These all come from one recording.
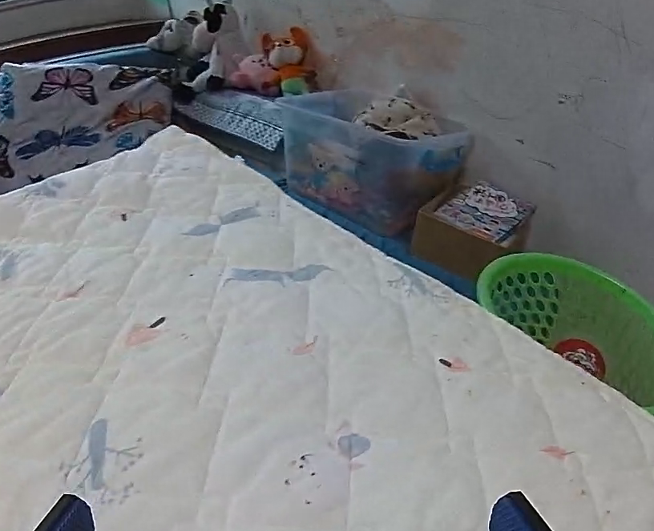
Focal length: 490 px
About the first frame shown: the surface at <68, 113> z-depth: 1322 mm.
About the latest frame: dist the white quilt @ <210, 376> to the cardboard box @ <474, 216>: 922 mm.
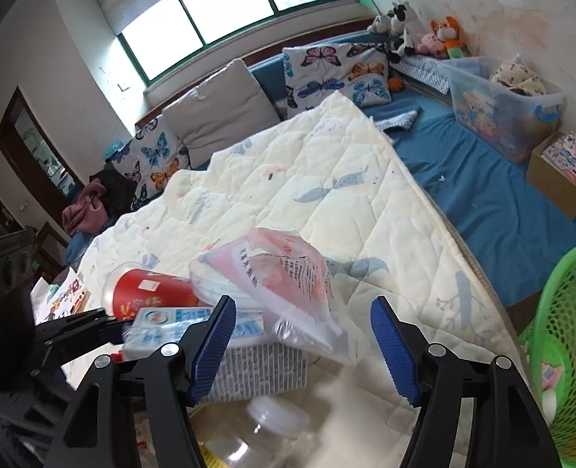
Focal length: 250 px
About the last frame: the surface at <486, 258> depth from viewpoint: 424 mm.
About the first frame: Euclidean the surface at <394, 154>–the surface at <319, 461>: 879 mm.
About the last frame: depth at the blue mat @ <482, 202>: 500 mm.
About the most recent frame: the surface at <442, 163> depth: 635 mm.
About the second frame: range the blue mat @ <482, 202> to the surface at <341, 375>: 613 mm.
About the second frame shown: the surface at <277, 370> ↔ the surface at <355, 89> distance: 1296 mm.
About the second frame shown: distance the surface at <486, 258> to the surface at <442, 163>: 347 mm.
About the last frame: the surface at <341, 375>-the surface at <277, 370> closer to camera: The surface at <277, 370>.
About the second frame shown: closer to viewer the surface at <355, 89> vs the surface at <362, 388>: The surface at <362, 388>.
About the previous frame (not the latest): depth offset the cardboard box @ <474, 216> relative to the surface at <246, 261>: 682 mm.
